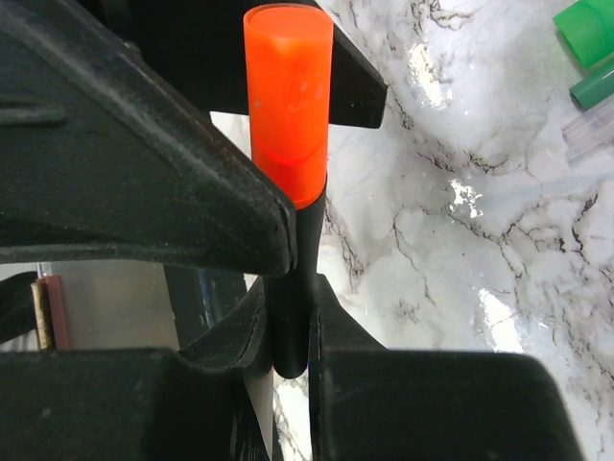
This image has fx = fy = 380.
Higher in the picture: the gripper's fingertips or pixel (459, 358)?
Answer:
the gripper's fingertips
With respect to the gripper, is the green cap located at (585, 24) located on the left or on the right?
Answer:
right
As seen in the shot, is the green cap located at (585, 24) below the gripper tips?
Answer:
no
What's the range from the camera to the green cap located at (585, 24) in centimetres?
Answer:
15.0
